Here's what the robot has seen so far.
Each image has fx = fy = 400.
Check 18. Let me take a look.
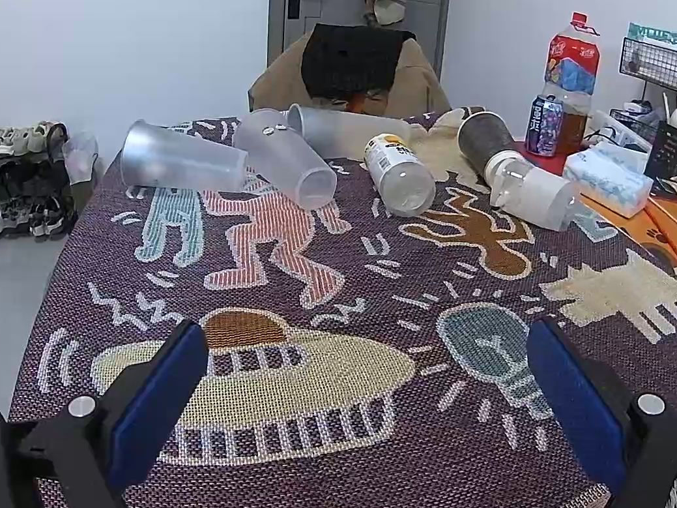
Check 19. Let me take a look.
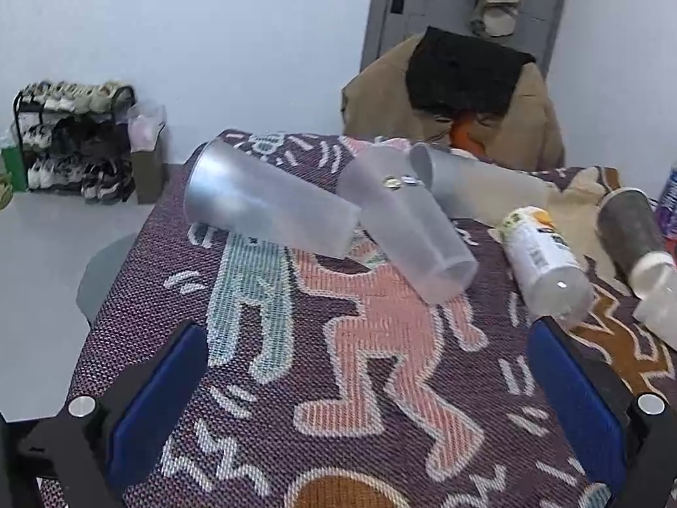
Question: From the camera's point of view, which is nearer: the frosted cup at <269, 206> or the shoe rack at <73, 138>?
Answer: the frosted cup

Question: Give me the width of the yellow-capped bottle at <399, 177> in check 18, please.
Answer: 6 cm

